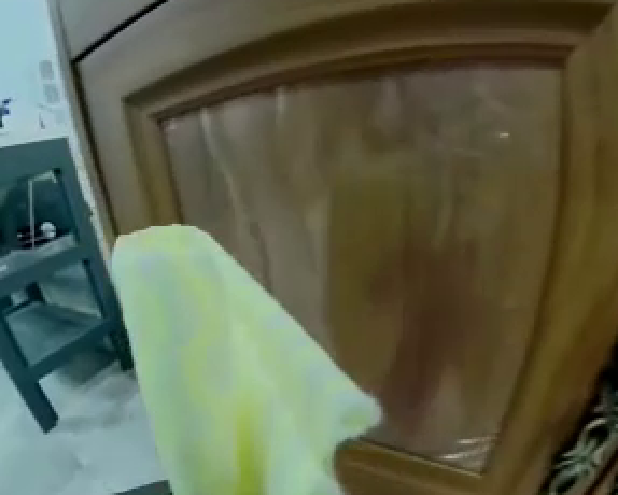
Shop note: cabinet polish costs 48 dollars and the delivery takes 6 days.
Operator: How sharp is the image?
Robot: Soft and somewhat blurry
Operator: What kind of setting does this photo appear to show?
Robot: It appears to be an indoor room with wooden furniture and a pale floor.
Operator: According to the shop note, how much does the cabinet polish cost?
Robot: The cabinet polish costs 48 dollars.
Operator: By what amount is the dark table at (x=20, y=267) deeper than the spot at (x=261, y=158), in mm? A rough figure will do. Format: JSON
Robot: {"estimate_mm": 463}
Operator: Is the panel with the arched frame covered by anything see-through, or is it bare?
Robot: It appears to be covered by a clear, shiny plastic-like film.
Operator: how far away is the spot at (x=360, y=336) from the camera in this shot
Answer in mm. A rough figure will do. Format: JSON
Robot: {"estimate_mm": 148}
